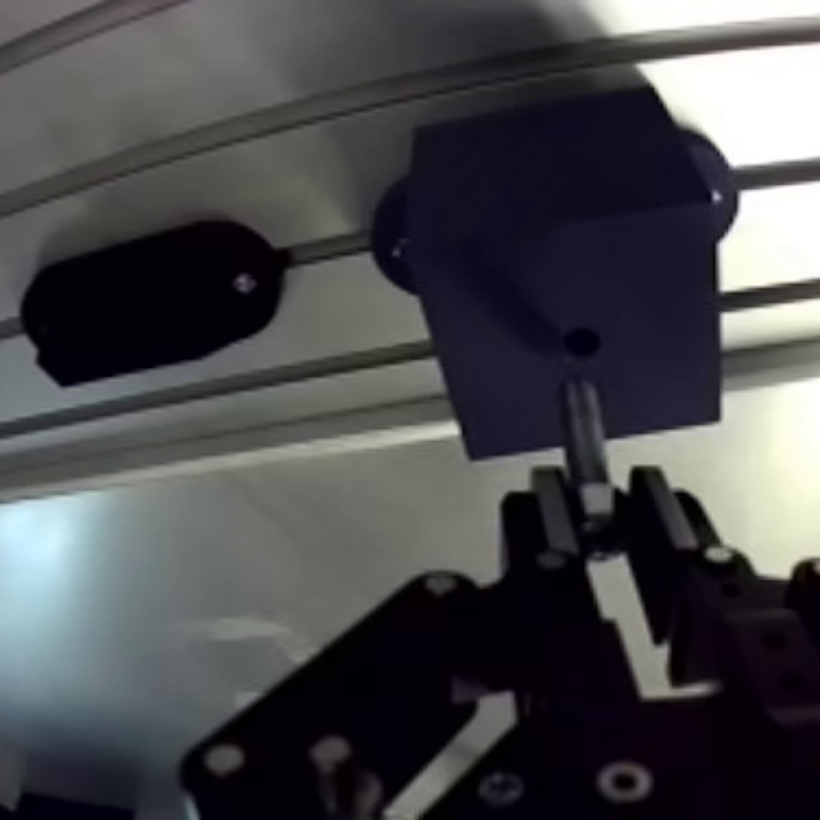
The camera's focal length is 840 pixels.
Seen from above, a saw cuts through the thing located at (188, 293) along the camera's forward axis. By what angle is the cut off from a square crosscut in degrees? 13°.
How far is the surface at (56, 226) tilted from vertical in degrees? 90°.
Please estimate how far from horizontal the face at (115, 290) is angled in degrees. 38°.
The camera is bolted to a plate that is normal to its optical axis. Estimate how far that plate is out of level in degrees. 41°.
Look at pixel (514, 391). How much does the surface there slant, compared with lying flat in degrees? 2°.
